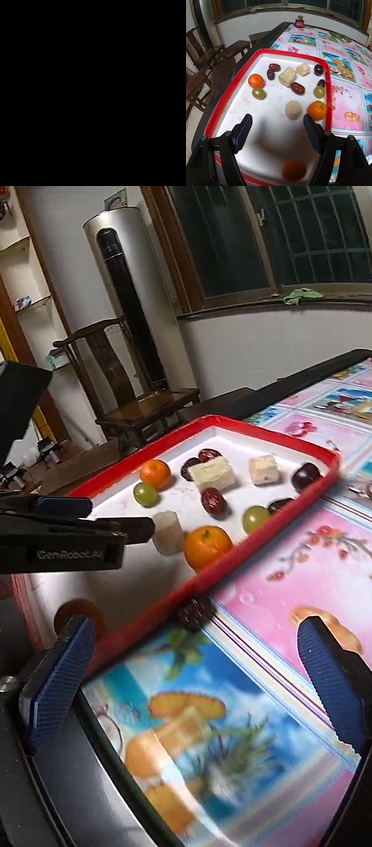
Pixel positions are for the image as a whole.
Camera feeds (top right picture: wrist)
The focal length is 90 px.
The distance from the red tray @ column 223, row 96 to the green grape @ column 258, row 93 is 3.0 inches.
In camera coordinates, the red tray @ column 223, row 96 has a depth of 6.3 inches.
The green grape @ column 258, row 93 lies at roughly 6.8 inches from the camera.
